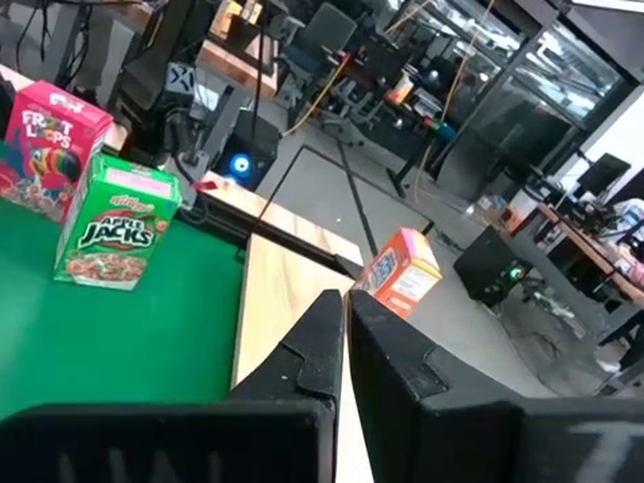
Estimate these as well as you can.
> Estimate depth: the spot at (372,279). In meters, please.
0.52
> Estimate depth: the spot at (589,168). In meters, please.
3.74
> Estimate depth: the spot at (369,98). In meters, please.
4.43
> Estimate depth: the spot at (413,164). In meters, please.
4.74
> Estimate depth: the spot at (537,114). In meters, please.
4.40
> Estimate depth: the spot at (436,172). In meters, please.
4.73
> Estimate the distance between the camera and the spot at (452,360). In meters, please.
0.07
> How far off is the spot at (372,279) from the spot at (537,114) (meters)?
4.59
